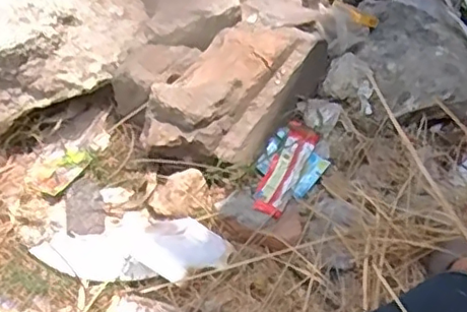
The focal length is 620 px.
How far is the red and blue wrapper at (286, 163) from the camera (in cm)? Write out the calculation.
Endpoints: (316, 132), (254, 209)
Real size ≈ 16.6 cm
Size in pixels = √((316 - 254)² + (209 - 132)²) = 99 px
Depth = focal length × real size / size in pixels = 620 × 16.6 / 99 = 104.0 cm
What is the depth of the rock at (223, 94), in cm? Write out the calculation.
Endpoints: (291, 27), (171, 158)
Real size ≈ 30.0 cm
Size in pixels = √((291 - 171)² + (158 - 27)²) = 178 px
Depth = focal length × real size / size in pixels = 620 × 30.0 / 178 = 104.5 cm
